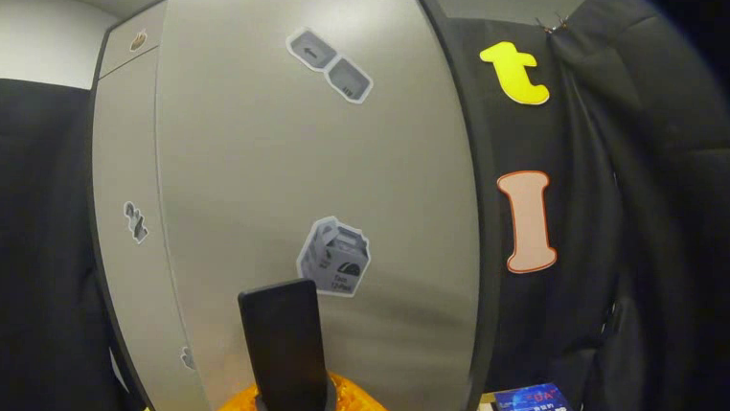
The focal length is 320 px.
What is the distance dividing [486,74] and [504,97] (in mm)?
95

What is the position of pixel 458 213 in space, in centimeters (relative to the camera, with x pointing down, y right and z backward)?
(0.3, 4.7, -14.9)

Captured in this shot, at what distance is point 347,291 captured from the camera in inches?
5.70

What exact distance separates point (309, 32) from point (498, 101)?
0.808 metres

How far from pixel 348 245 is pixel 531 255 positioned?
805 mm

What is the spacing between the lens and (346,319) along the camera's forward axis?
144mm

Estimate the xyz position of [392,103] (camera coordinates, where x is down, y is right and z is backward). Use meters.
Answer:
(-0.059, 0.016, -0.151)

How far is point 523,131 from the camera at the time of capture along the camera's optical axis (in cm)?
78.4

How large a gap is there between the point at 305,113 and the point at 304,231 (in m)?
0.069

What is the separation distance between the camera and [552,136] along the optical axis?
2.503 ft

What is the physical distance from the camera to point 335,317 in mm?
142

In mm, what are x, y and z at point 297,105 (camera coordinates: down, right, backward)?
(-60, -32, -151)

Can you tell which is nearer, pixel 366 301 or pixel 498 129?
pixel 366 301

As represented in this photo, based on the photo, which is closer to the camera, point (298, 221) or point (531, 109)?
point (298, 221)

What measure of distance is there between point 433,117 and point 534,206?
0.767 metres

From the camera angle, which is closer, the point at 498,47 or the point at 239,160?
the point at 239,160

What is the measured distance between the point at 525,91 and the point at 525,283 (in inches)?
24.59

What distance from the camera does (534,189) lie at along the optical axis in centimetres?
77.8

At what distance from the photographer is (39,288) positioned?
34.0 centimetres

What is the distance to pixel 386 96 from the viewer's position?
0.151m

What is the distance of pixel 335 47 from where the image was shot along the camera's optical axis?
0.498ft
